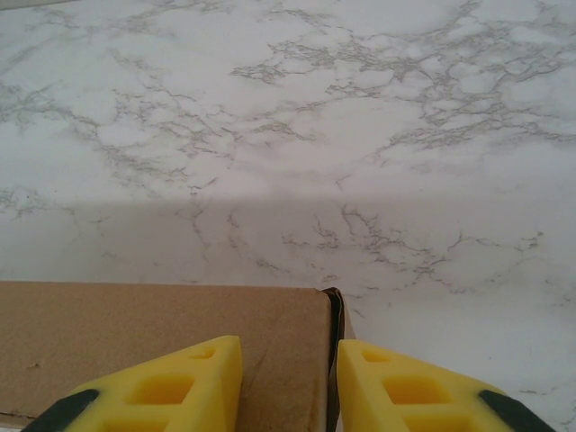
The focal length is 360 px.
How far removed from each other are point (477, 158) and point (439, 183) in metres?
0.038

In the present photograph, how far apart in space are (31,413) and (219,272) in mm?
200

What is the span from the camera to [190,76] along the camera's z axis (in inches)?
16.15

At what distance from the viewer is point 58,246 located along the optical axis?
1.156ft

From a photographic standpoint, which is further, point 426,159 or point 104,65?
point 104,65

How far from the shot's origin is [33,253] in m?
0.356

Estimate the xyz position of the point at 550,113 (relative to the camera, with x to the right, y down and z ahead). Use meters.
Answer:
(0.220, -0.088, 0.294)

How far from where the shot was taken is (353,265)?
278 millimetres

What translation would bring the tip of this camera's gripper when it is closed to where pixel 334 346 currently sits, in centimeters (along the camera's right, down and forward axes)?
(1.3, 0.1, 1.0)

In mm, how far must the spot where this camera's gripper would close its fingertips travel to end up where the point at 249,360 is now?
13

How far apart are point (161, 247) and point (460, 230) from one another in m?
0.255

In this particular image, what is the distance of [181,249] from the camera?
1.047ft

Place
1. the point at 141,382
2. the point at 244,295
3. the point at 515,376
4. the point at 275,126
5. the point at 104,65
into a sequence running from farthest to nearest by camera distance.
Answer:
1. the point at 104,65
2. the point at 275,126
3. the point at 515,376
4. the point at 244,295
5. the point at 141,382

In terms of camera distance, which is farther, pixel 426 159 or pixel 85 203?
pixel 85 203

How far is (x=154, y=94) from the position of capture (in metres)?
0.412

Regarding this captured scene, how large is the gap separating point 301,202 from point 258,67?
0.583ft

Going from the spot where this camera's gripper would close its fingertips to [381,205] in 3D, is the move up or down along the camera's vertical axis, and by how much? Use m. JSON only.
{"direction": "up", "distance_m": 0.047}

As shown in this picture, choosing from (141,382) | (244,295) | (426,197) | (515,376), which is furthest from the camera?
(426,197)

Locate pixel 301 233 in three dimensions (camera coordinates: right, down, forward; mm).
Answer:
(11, 12, 299)

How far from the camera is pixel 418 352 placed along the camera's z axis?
9.59 inches

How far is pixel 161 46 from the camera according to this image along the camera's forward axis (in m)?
0.446

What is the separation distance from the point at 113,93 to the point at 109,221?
7.05 inches

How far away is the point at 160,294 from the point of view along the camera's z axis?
12.5 centimetres

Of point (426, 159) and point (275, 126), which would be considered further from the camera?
point (275, 126)

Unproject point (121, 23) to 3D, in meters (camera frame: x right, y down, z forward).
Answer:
(-0.231, -0.271, 0.487)

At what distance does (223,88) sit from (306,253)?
21.6 centimetres

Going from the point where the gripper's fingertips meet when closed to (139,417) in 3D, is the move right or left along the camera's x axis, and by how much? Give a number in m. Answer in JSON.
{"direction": "left", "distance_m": 0.025}
